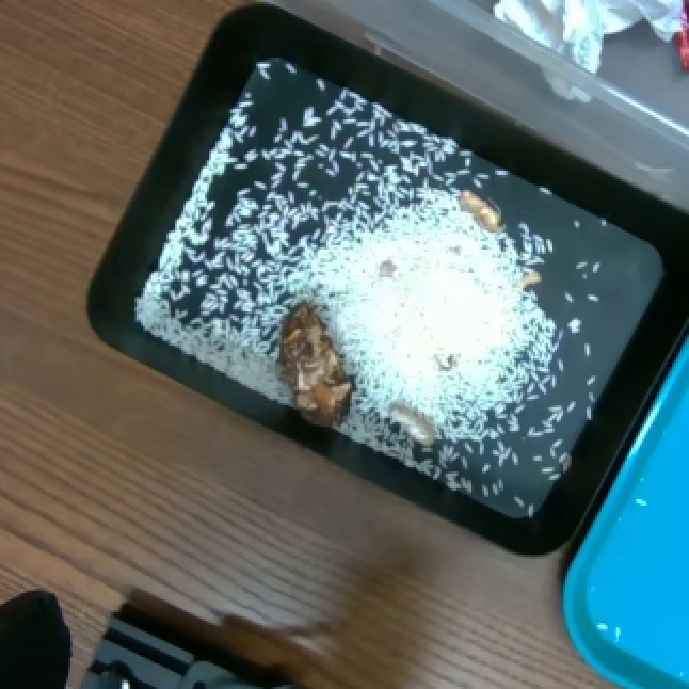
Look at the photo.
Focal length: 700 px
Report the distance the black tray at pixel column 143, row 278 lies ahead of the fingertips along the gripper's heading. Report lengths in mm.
I'd say 295 millimetres.

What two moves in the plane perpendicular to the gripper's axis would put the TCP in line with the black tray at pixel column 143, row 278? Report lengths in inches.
It's 5.5 inches left and 1.6 inches down.

